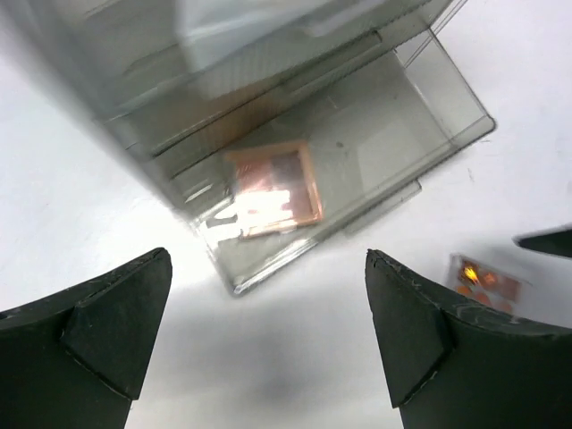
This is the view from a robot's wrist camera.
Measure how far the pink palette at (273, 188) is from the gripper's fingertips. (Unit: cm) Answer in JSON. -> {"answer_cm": 14.6}
